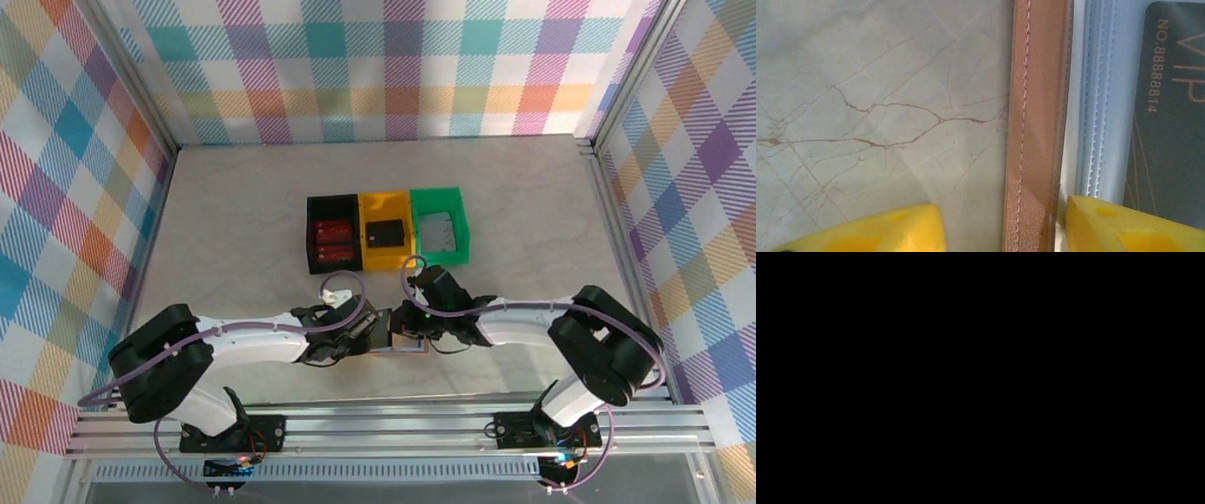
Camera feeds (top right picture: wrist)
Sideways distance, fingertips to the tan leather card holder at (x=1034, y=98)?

right: 1.0 cm

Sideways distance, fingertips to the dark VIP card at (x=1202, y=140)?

right: 5.7 cm

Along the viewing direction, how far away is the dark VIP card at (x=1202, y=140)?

about 9.2 cm

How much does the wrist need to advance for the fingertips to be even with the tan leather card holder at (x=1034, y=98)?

about 1.2 cm

